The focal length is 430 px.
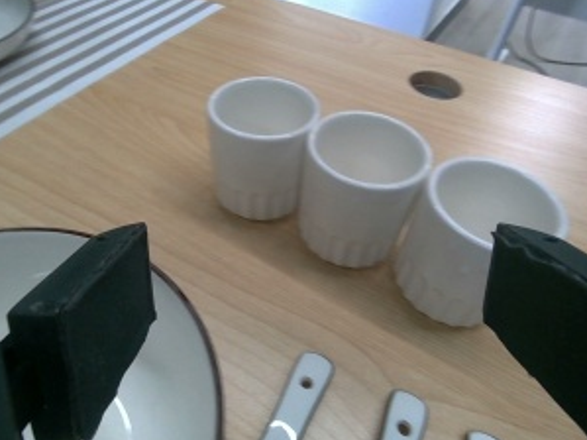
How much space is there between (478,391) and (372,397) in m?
0.053

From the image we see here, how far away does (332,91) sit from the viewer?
37.9 centimetres

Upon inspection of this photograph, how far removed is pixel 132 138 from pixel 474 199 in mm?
237

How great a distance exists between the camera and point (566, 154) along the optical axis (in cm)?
34.5

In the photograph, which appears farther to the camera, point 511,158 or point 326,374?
point 511,158

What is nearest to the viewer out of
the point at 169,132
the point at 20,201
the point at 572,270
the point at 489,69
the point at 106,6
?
the point at 572,270

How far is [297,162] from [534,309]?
16.6cm

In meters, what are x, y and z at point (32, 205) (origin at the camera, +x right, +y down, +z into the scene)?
(-0.165, -0.009, 0.262)

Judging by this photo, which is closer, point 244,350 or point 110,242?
point 110,242

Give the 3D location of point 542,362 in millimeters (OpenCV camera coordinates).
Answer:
(47, 27, 81)

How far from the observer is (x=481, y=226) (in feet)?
0.775

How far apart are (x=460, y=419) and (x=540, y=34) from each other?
2.282m

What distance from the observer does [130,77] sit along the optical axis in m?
0.369

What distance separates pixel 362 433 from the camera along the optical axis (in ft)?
0.627

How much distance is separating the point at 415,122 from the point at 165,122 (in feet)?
0.663

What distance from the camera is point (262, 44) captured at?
0.428 meters

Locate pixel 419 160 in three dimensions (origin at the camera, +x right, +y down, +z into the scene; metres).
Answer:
(0.065, -0.031, 0.223)

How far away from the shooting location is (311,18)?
0.477 m

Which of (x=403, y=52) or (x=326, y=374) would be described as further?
(x=403, y=52)

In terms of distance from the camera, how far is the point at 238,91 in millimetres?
253

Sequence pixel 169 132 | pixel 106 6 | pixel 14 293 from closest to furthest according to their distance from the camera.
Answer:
pixel 14 293 → pixel 169 132 → pixel 106 6

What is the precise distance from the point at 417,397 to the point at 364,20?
179.3 cm

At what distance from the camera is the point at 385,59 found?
42.6 centimetres
